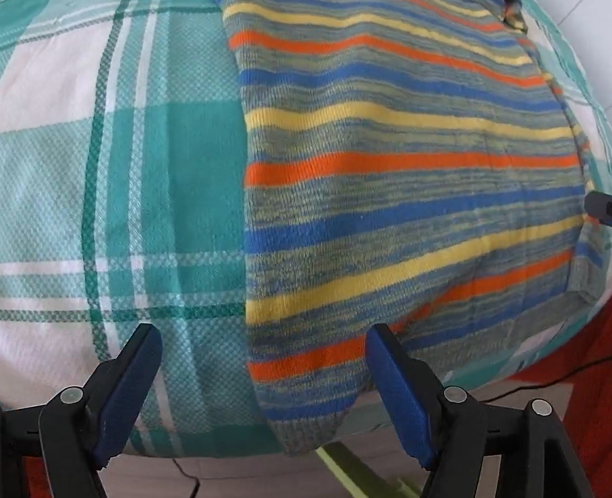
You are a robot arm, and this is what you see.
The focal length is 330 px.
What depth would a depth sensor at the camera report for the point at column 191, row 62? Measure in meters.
0.133 m
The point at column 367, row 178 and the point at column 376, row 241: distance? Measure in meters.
0.028 m
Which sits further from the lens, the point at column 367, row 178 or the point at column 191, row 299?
The point at column 367, row 178
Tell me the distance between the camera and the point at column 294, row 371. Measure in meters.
0.126 m
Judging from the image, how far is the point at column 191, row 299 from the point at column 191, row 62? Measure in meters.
0.111 m
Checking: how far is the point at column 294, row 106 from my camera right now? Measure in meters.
0.134 m
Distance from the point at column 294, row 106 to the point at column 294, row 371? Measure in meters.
0.112 m
